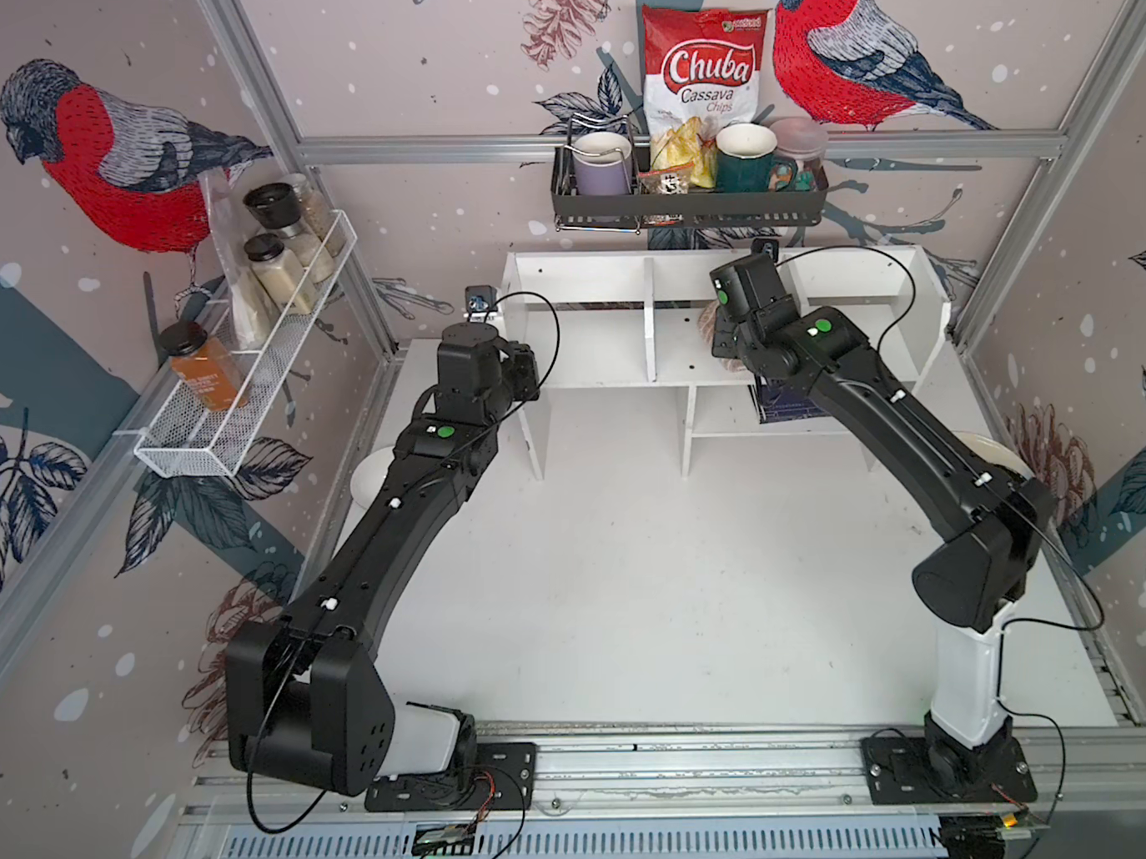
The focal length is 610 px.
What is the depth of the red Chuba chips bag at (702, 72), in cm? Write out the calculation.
Physical size ≈ 16.8 cm
Edges: (643, 72), (761, 72)
Size in the image = 761 - 643 = 118 px
Depth = focal length * physical size / size in the image = 610 * 16.8 / 118 = 86.8 cm
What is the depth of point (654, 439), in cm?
108.2
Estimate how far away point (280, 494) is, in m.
0.929
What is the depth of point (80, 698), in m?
0.600
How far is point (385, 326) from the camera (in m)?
1.232
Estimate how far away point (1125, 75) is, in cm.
85.2
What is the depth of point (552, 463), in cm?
103.8
